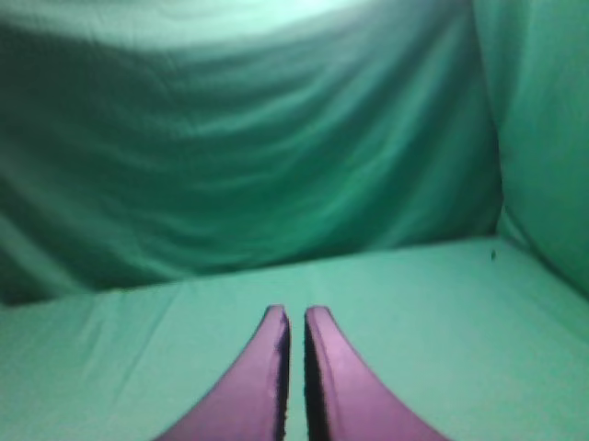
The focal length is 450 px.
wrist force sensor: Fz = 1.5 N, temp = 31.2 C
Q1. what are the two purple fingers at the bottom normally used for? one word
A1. Grasping

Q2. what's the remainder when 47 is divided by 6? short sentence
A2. The remainder is 5.

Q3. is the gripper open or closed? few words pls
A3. Nearly closed, small gap

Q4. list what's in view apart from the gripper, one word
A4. Fabric

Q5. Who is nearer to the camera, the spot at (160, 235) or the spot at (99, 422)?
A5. the spot at (99, 422)

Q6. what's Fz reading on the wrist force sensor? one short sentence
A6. Fz is reading 1.5 N.

